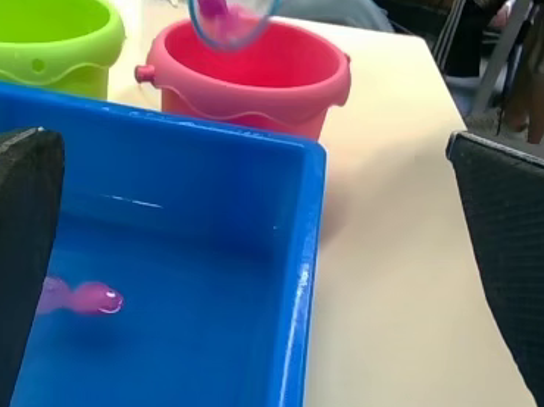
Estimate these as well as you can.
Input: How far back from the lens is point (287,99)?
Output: Roughly 29.5 centimeters.
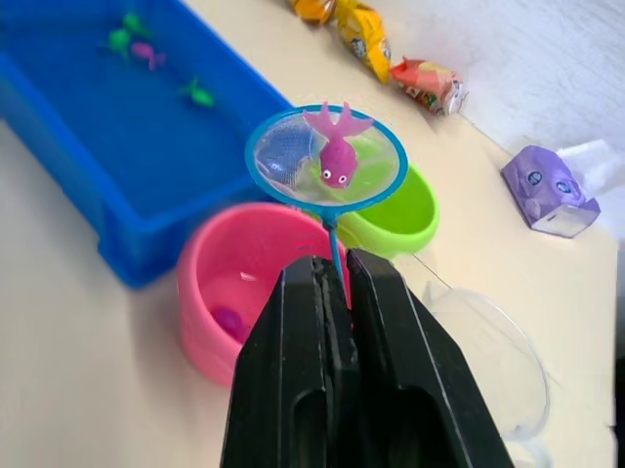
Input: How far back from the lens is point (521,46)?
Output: Roughly 62.4 centimeters.
